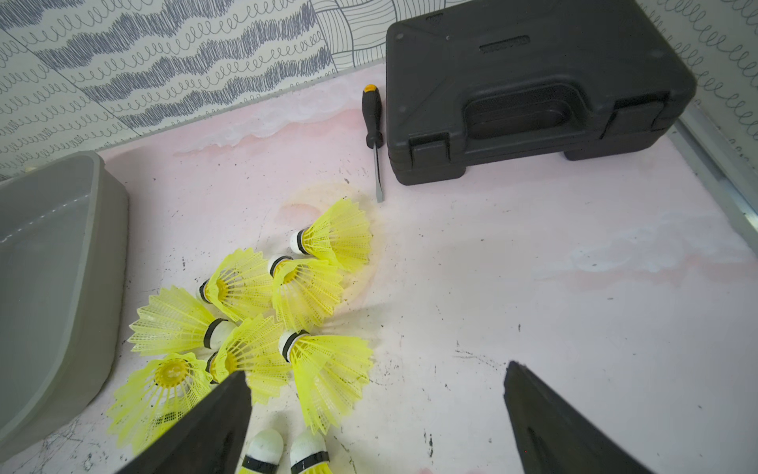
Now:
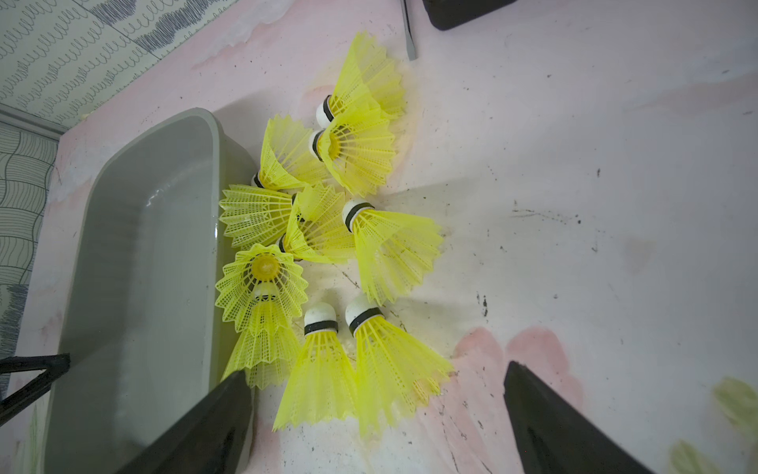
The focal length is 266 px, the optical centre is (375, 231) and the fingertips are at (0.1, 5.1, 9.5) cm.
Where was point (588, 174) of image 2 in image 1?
[512, 327]
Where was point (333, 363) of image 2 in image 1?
out of view
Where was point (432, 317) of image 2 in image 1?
[382, 454]
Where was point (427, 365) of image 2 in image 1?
out of view
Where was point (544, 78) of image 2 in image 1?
[479, 240]
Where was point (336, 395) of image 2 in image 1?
out of view
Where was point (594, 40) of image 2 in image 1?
[513, 220]
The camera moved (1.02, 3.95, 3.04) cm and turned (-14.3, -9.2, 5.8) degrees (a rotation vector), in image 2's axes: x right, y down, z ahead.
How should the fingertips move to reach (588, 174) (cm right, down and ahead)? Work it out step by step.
Same point in image 1: (512, 327)
Lens distortion: small, but non-square pixels can throw off triangulation
Depth ~ 16.6 cm
Right of the camera ~ 13.4 cm
Down from the camera ~ -3.3 cm
From the fingertips = (right, down, depth) - fingertips = (13.4, -3.3, 16.6) - (0.1, 5.1, 9.5) = (13.3, -8.4, 7.1) cm
Would closing now pinch that exact spot? no
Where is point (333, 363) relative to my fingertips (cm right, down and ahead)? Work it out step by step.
Same point in image 1: out of view, so can't triangulate
Depth ~ 18.3 cm
Right of the camera ~ -2.9 cm
Down from the camera ~ 8.4 cm
From the fingertips = (right, down, depth) - fingertips = (-2.9, 8.4, 18.3) - (0.1, 5.1, 9.5) = (-3.0, 3.3, 8.8) cm
Would closing now pinch that exact spot? no
